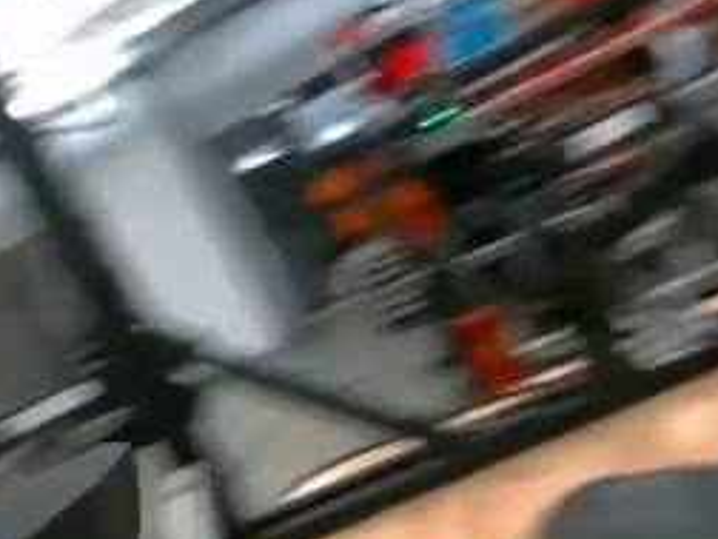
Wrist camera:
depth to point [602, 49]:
2255 mm.
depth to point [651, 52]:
2219 mm.
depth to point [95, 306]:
799 mm.
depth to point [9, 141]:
770 mm.
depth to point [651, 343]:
754 mm.
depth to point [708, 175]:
876 mm.
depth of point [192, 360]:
815 mm.
